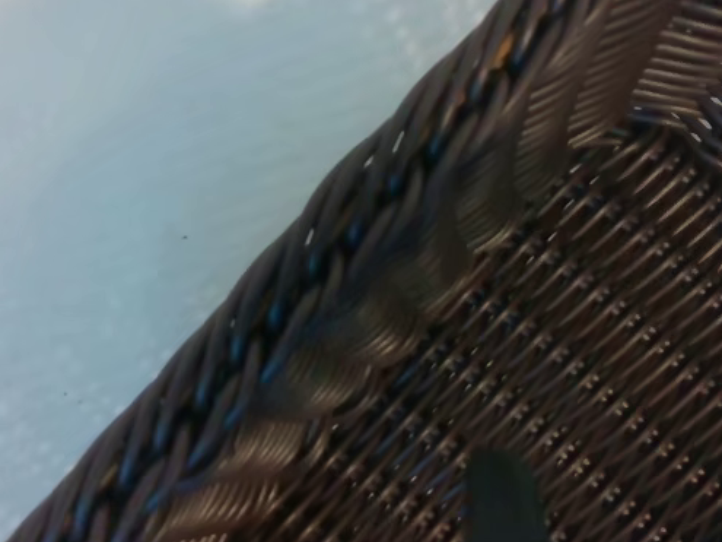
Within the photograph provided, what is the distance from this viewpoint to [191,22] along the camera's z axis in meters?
0.203

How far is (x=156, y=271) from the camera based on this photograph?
205mm

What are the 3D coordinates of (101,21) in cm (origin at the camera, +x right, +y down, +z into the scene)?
(-7.0, -6.8, 20.3)

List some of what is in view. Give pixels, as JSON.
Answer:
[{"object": "basket", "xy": [635, 295]}]

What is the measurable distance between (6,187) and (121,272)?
0.038 metres

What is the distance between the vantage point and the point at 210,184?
0.205m

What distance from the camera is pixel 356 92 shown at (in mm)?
205

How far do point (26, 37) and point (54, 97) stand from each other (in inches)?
0.69

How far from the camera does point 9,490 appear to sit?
20.5 cm

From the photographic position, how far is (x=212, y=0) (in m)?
0.204

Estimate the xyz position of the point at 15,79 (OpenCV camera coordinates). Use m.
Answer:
(-0.093, -0.052, 0.202)

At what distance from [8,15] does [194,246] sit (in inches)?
3.13

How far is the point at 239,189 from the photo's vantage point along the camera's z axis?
20.6 cm

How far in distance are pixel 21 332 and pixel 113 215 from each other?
0.040 metres

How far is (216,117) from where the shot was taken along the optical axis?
20.5 centimetres
